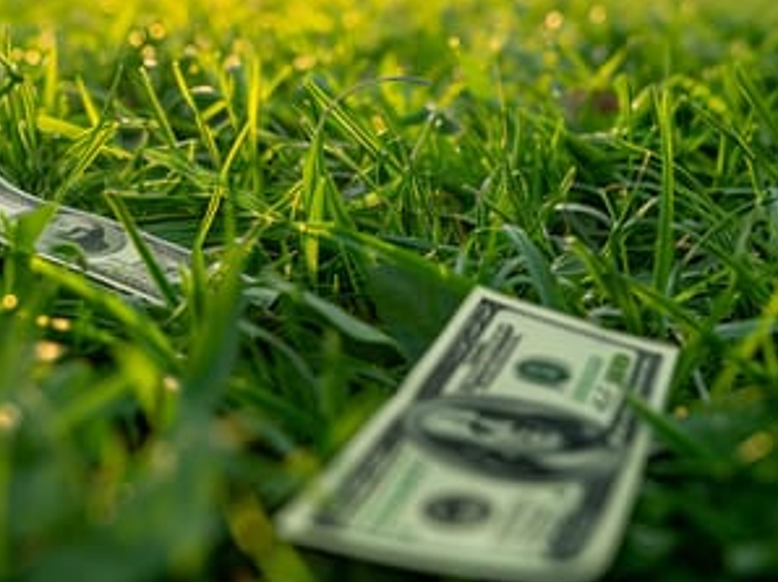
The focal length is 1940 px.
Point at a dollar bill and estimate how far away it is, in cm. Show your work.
Location: (497, 452)
Opposite edges: (298, 541), (674, 358)
Apparent size = √((674 - 298)² + (541 - 358)²) = 418 px
Real size ≈ 10.3 cm
Distance = focal length · real size / apparent size = 1940 · 10.3 / 418 = 47.8 cm
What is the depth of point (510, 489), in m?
0.46
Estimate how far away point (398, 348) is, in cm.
56.6
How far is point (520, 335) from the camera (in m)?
0.55
